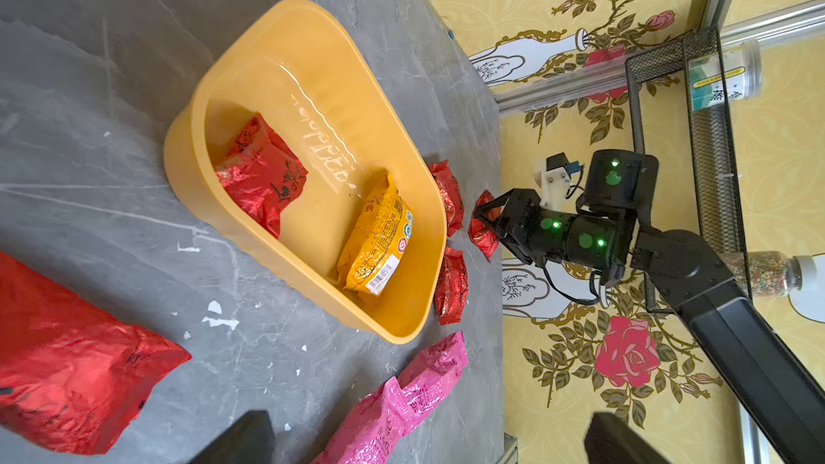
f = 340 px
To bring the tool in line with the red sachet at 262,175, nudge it left.
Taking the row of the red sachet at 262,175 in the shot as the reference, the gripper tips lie below it.
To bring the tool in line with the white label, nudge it left.
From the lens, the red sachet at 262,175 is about 208 millimeters away.
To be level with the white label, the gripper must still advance 219 millimeters.
